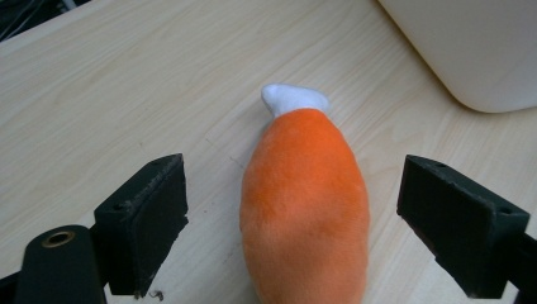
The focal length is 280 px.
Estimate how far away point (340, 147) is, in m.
0.16
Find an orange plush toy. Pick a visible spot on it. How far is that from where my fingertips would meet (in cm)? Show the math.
Where the fingertips would meet: pixel (292, 170), depth: about 11.4 cm
Orange plush toy: pixel (304, 204), depth: about 14.0 cm
Ahead = object depth - fingertip depth = 14.0 - 11.4 = 2.6 cm
Right of the fingertips: about 0.9 cm
Down from the fingertips: about 1.9 cm
Total distance = sqrt(ahead^2 + right^2 + down^2) = sqrt(2.6^2 + 0.9^2 + 1.9^2) = 3.3 cm
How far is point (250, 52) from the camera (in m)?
0.27
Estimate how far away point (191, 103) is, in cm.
23.6
